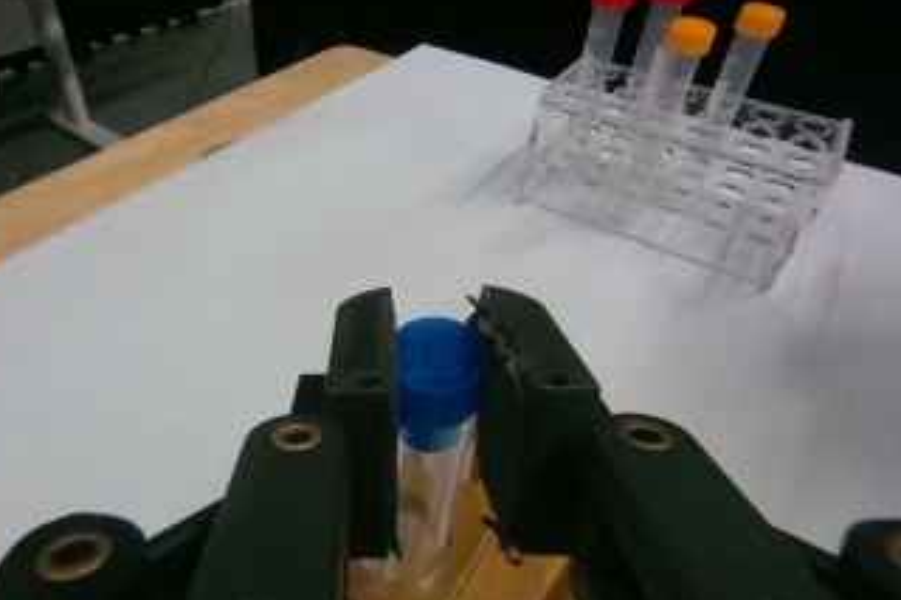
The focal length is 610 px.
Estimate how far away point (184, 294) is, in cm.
32.2
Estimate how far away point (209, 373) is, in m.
0.283
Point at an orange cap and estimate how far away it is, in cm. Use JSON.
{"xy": [761, 18], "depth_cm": 31.8}
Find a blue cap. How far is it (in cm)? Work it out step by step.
Position in the image: (437, 356)
Edge pixels: (439, 319), (439, 449)
Size in pixels = 449 - 319 = 130 px
Real size: about 2.1 cm
Depth = focal length * real size / size in pixels = 610 * 2.1 / 130 = 9.9 cm
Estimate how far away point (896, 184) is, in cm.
42.9
